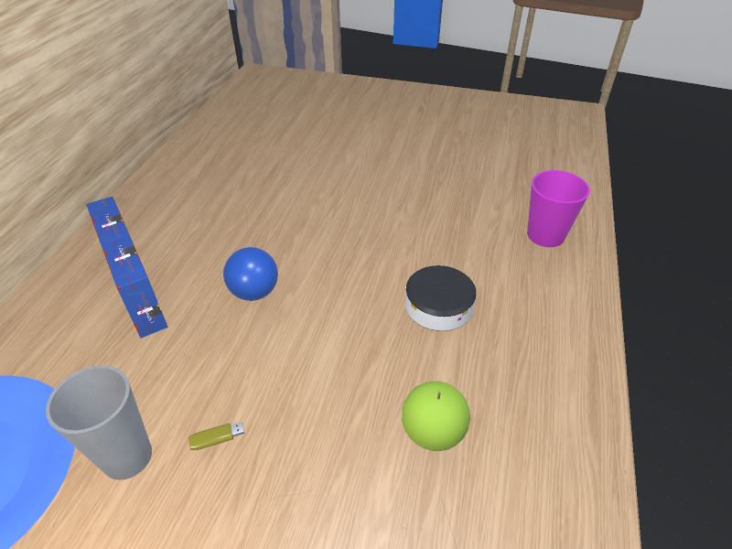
**distance camera the cup near <91, 406>
(Unit: cm)**
Approx. 50.6 centimeters.

**distance camera the USB stick near <215, 435>
(Unit: cm)**
Approx. 54.4 centimeters.

**distance camera the can near <440, 297>
(Unit: cm)**
Approx. 64.1 centimeters.

**distance camera the spot at pixel <116, 471>
(Unit: cm)**
Approx. 50.5 centimeters.

**distance camera the ball near <250, 274>
(Unit: cm)**
Approx. 64.1 centimeters.

